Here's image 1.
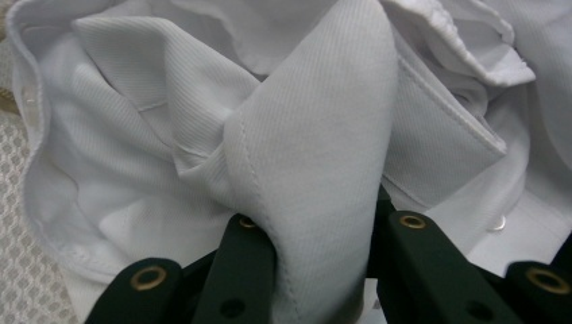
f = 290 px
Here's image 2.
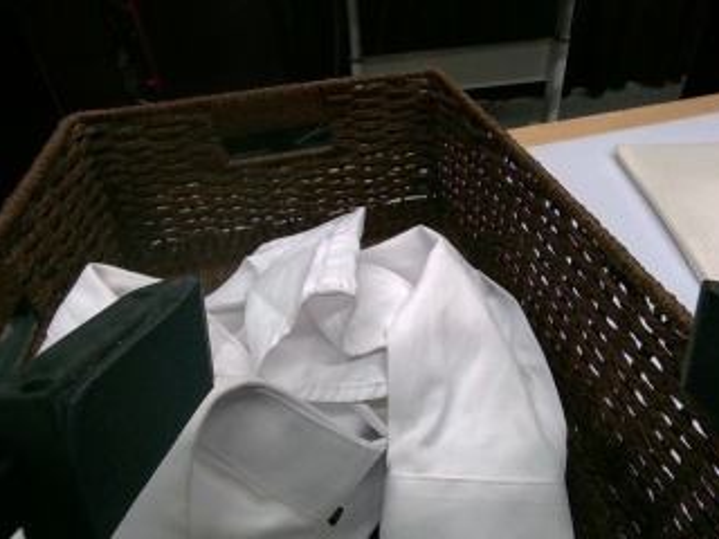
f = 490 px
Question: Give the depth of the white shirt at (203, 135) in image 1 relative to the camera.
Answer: 9.2 cm

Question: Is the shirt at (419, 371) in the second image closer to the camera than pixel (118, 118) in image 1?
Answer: no

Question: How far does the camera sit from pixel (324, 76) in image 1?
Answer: 7.2 cm

